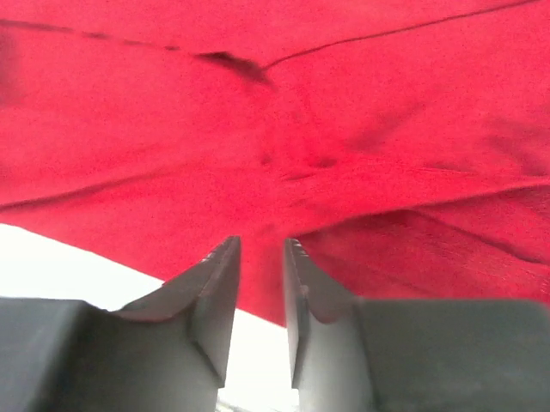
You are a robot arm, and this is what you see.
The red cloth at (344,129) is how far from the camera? ~16.1 cm
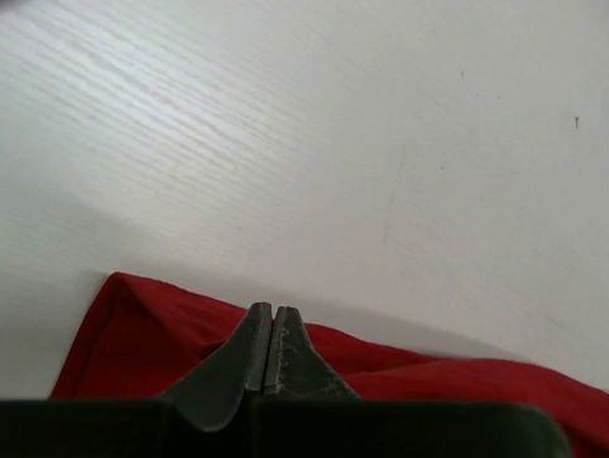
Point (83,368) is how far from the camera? ~22.8 cm
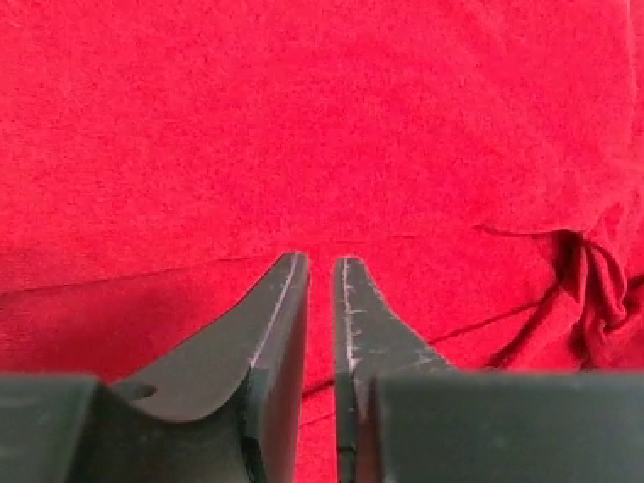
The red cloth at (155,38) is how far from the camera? ~17.6 cm
